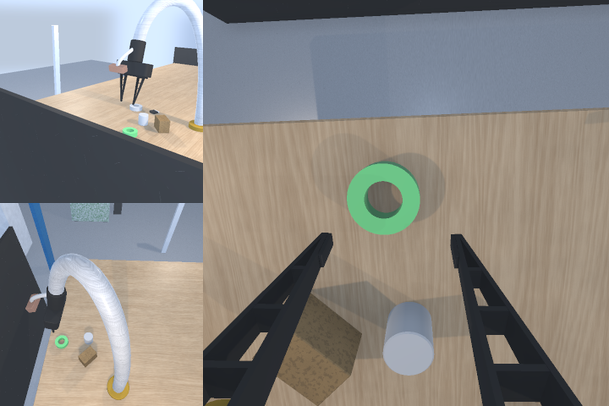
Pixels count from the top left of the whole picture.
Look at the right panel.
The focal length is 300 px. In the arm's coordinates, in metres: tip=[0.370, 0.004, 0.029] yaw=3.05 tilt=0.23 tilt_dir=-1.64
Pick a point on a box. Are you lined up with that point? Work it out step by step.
Box: at (320, 352)
Where the gripper would land: (403, 190)
Error right in the image ≈ -0.067 m
Error up in the image ≈ -0.129 m
Image right, in the arm's axes = (cos(yaw), sin(yaw)) = (cos(3.05), sin(3.05)) = (-0.996, 0.091)
Image up, in the arm's axes = (-sin(yaw), cos(yaw)) = (-0.091, -0.996)
Move = error right × image right + error up × image up = -0.067 × (-0.996, 0.091) + (-0.129) × (-0.091, -0.996) = (0.078, 0.122) m
New position = tip + move = (0.370, 0.004) + (0.078, 0.122) = (0.448, 0.126) m
Distance to move = √(0.078² + 0.122²) = 0.145 m
Lined up (within 0.02 m)? 0.145 ≥ 0.02, so no
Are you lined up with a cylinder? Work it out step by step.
Cylinder: at (408, 339)
Where the gripper would land: (403, 190)
Error right in the image ≈ 0.006 m
Error up in the image ≈ -0.120 m
Image right, in the arm's axes = (cos(yaw), sin(yaw)) = (cos(3.05), sin(3.05)) = (-0.996, 0.091)
Image up, in the arm's axes = (-sin(yaw), cos(yaw)) = (-0.091, -0.996)
Move = error right × image right + error up × image up = 0.006 × (-0.996, 0.091) + (-0.120) × (-0.091, -0.996) = (0.005, 0.120) m
New position = tip + move = (0.370, 0.004) + (0.005, 0.120) = (0.375, 0.124) m
Distance to move = √(0.005² + 0.120²) = 0.120 m
Lined up (within 0.02 m)? 0.120 ≥ 0.02, so no
